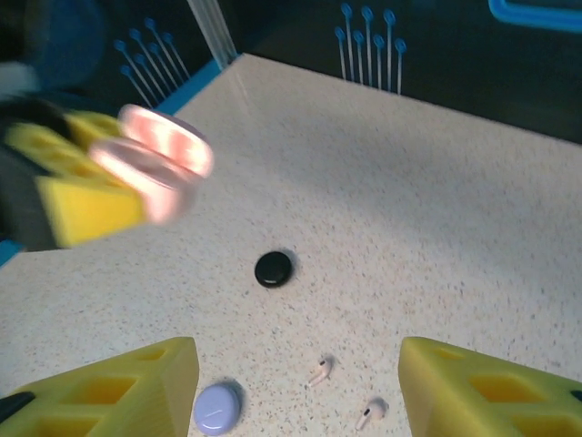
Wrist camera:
<question>For the closed lilac case located at (217, 408) and the point at (456, 396), whose distance to the camera is larger?</question>
<answer>closed lilac case located at (217, 408)</answer>
<question>Is the camera more than 300mm away from the earbuds located at (322, 370)? (yes/no)</question>
<answer>yes</answer>
<question>If I drew a straight line from the earbuds located at (322, 370) to the closed black round case located at (274, 269), how long would it be, in millimeters? Leave out the unit.</question>
<answer>133</answer>
